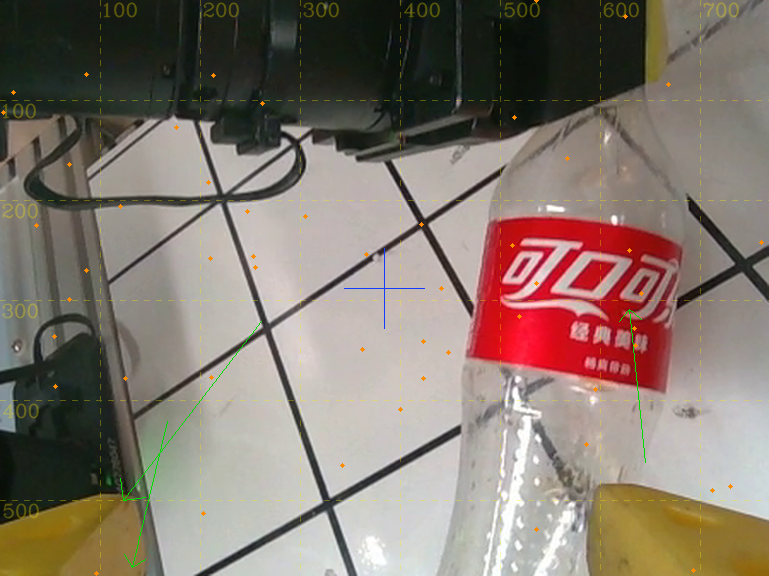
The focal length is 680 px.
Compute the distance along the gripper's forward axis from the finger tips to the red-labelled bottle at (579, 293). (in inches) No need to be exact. ~4 inches
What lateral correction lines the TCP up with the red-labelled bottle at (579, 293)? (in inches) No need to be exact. Right by 3 inches
